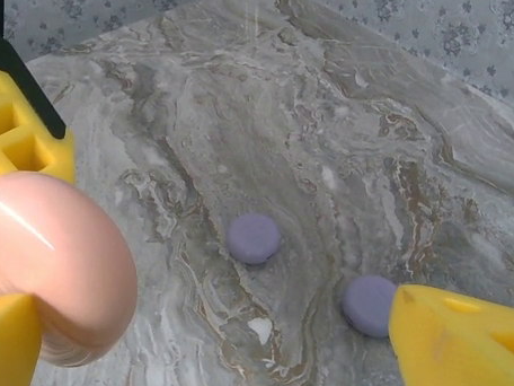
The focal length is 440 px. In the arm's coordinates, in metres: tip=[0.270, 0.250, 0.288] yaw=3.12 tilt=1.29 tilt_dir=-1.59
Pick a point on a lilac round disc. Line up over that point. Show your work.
Lilac round disc: pixel (251, 236)
Where the gripper would land: below the image
Offset right in the image ≈ 0.027 m
Offset up in the image ≈ 0.195 m
Image right, in the arm's axes = (cos(yaw), sin(yaw)) = (cos(3.12), sin(3.12)) = (-1.000, 0.022)
Image up, in the arm's axes = (-sin(yaw), cos(yaw)) = (-0.022, -1.000)
Move = offset right × image right + offset up × image up = 0.027 × (-1.000, 0.022) + 0.195 × (-0.022, -1.000) = (-0.031, -0.194) m
New position = tip + move = (0.270, 0.250) + (-0.031, -0.194) = (0.239, 0.056) m
Distance to move = √((-0.031)² + (-0.194)²) = 0.196 m
Lined up before the move (within 0.02 m)? 0.196 ≥ 0.02, so no
